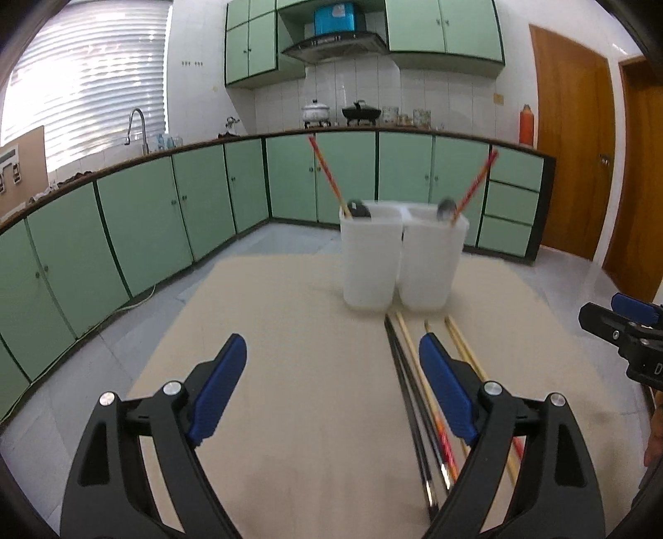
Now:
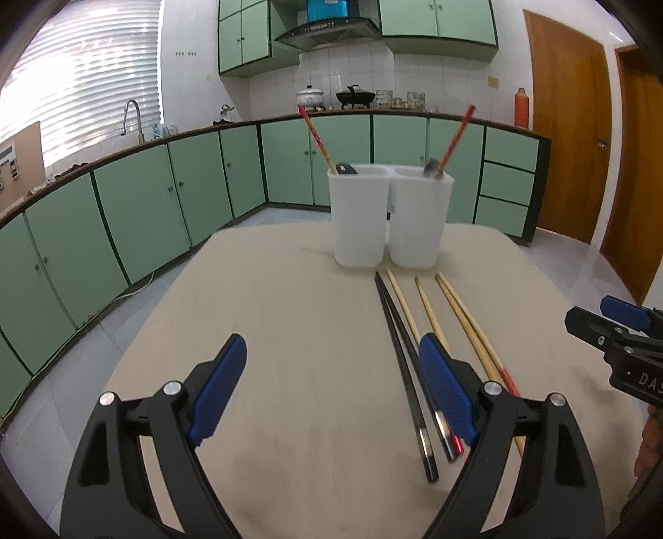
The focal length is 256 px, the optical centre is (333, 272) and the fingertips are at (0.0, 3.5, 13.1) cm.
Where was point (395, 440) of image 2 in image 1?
[401, 481]
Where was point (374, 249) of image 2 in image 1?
[384, 292]
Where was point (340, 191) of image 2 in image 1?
[353, 236]
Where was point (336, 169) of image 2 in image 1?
[348, 209]
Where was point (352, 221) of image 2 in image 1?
[363, 265]
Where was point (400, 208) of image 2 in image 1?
[412, 251]
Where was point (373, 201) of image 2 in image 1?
[386, 246]
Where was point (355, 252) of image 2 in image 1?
[365, 294]
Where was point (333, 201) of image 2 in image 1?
[344, 242]
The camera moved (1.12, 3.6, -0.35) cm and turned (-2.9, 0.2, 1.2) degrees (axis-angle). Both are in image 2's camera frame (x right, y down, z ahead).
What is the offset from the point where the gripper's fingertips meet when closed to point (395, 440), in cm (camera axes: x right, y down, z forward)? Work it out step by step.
Match in image 1: (401, 481)
Lens distortion: too large to triangulate
Depth ≈ 14.2 cm
Right of the camera ≈ 4.2 cm
Down from the camera ≈ 11.4 cm
Offset = (right, down, depth) − fingertips = (4.2, 11.4, 14.2) − (0.0, 3.5, 13.1) = (4.2, 7.9, 1.1) cm
If I closed now, would that point be between the fingertips? no
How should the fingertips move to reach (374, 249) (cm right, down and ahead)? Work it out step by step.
Match in image 1: (384, 292)
Lens distortion: small
Corrected for the turn = (384, 292) rotated by (2.9, -0.2, -1.2) degrees = (383, 278)
Shift in y = 278 − 249 = 29 px
Pixels from centre = 278 − 272 = 6 px
Depth = (focal length × move down − pixels from centre × move ahead) / shift = (256 × 3.6 − 6 × (-0.35)) / 29 = (921.6 − (-2.1)) / 29 = 923.7 / 29 = 31.9 cm
Right of the camera = (x − centre x) × depth / focal length = (374 − 333) × 31.9 / 256 = 5.1 cm
Down from the camera = (y − centre y) × depth / focal length = (249 − 272) × 31.9 / 256 = -2.9 cm
Offset = (right, down, depth) − fingertips = (5.1, -2.9, 31.9) − (0.0, 3.5, 13.1) = (5.1, -6.4, 18.8) cm
If I closed now, would that point be between the fingertips? no
